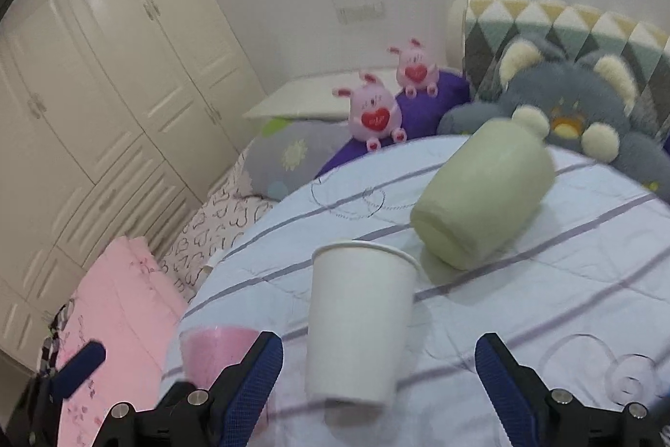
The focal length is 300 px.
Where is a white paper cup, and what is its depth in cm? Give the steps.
Pixel: (359, 320)
Endpoints: (350, 404), (368, 242)
Apparent size = √((368 - 350)² + (404 - 242)²) = 163 px
Actual size ≈ 9.3 cm
Distance from the camera = focal length × actual size / apparent size = 300 × 9.3 / 163 = 17.1 cm
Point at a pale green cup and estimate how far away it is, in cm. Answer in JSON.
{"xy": [480, 199], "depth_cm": 18.8}
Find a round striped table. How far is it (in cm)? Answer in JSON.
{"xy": [577, 276], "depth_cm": 19.1}
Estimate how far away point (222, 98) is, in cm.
146.0
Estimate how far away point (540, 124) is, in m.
0.571
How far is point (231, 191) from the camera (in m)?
1.229
